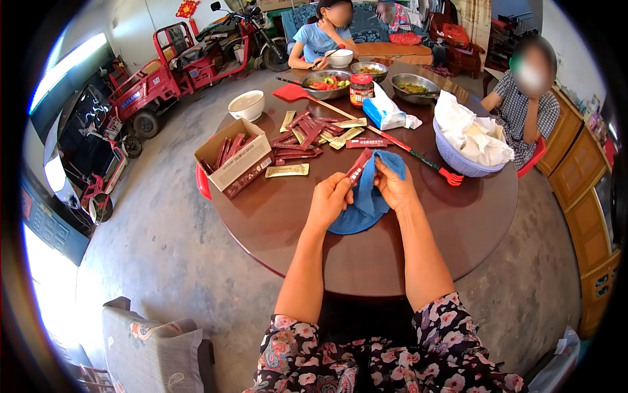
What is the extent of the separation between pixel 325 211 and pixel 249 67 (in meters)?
2.763

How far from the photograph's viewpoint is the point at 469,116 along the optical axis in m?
0.397

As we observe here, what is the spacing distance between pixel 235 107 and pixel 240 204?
36.6cm

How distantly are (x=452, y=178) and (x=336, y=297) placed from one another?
0.412 meters

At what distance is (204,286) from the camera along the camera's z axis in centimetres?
97.7

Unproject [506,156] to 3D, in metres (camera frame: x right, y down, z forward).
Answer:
(0.453, -0.104, 0.322)

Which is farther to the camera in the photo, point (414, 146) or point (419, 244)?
point (414, 146)

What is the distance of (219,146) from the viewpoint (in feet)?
1.535

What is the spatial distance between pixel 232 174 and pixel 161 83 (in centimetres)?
223.6

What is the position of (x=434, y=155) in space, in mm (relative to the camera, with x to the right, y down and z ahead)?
(335, -128, 516)

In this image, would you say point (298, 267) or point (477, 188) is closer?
point (298, 267)

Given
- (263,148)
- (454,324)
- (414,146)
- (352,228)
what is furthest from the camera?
(414,146)

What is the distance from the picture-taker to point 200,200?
1.288 m

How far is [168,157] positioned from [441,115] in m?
2.340

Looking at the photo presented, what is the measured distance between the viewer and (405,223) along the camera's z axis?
1.119 feet

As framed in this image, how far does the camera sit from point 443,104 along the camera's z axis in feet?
1.384

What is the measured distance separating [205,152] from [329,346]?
53.1 centimetres

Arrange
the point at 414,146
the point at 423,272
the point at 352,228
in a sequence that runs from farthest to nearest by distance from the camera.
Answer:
the point at 414,146
the point at 352,228
the point at 423,272

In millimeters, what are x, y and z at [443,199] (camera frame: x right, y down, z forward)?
(348, 0, 497)

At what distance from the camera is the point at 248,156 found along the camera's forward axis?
1.469ft

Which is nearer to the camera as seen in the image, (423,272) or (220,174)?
(423,272)

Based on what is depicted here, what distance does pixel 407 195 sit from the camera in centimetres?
33.7

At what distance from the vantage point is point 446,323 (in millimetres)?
219
